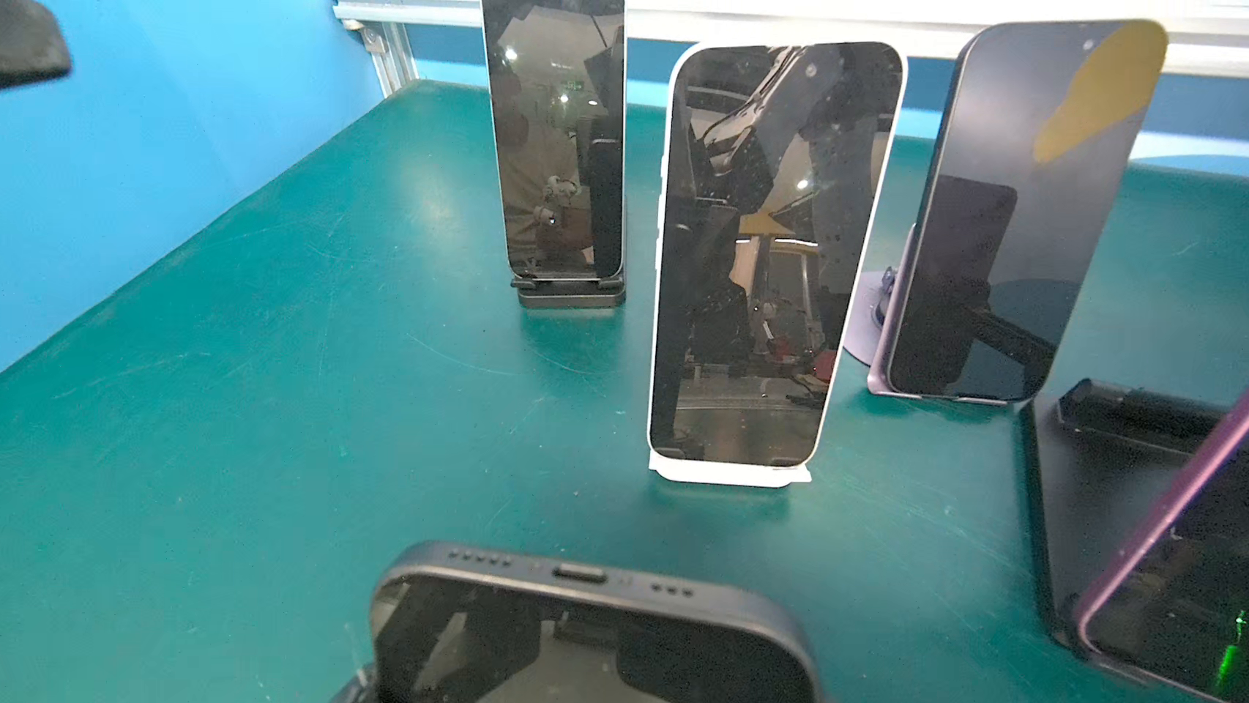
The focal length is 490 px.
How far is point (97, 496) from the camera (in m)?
0.264
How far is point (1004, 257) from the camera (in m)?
0.222
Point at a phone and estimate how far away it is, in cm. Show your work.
Position in the image: (1053, 83)
Edge pixels: (927, 182), (1101, 231)
Apparent size = √((1101 - 927)² + (231 - 182)²) = 181 px
True size ≈ 7.6 cm
Depth = focal length · true size / apparent size = 490 · 7.6 / 181 = 20.6 cm
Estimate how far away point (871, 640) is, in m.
0.192
